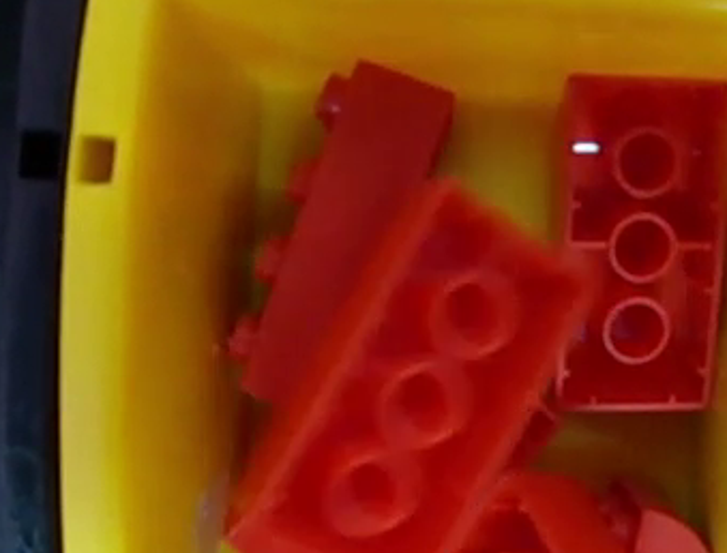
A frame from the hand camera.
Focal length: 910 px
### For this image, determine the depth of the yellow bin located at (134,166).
12 cm.

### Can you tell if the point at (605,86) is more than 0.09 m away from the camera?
Yes.

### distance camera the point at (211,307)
16 cm.

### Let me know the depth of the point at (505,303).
13 cm.

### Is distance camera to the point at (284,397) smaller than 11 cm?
No.

